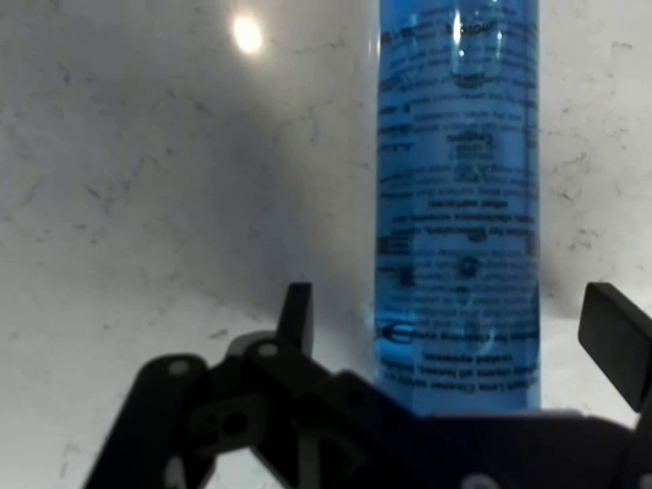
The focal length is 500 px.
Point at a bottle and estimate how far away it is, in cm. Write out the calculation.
Position in the image: (458, 316)
Edge pixels: (377, 207), (538, 206)
Apparent size = sqrt((538 - 377)**2 + (207 - 206)**2) = 161 px
Real size ~ 4.3 cm
Depth = focal length * real size / apparent size = 500 * 4.3 / 161 = 13.4 cm
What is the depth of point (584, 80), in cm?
17.6
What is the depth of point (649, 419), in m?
0.085
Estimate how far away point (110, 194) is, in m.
0.167
